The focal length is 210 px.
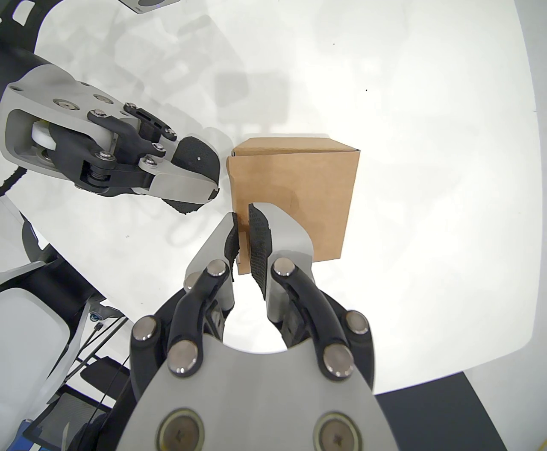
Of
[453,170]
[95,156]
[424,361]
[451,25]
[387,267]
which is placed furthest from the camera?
[424,361]

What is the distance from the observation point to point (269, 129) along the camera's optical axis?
0.199 m

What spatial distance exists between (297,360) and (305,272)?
4.2cm

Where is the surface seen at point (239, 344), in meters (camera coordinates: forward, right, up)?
(0.347, -0.045, -0.219)

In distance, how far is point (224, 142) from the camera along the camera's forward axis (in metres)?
0.207

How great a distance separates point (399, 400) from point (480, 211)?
912 mm

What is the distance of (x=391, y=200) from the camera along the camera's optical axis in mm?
220

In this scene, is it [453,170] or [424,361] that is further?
[424,361]

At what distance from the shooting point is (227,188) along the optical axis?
9.01 inches

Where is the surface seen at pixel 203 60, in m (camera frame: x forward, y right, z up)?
(0.178, -0.056, 0.139)

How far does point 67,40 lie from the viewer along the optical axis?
6.86 inches

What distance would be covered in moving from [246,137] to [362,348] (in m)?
0.192

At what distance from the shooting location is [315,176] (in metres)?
0.132

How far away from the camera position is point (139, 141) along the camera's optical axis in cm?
11.6

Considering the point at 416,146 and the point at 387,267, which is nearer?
the point at 416,146

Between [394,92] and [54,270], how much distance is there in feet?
2.779

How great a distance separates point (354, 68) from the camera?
0.173 m

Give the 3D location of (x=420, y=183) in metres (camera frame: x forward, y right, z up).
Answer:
(0.210, 0.165, 0.035)

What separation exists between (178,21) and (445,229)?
0.346 meters

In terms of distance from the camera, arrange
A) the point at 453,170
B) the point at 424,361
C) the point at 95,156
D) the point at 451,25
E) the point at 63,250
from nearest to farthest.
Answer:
the point at 95,156 → the point at 451,25 → the point at 453,170 → the point at 63,250 → the point at 424,361

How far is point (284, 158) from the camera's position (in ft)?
0.422

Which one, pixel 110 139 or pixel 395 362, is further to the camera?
pixel 395 362

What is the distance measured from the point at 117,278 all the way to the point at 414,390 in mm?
1066
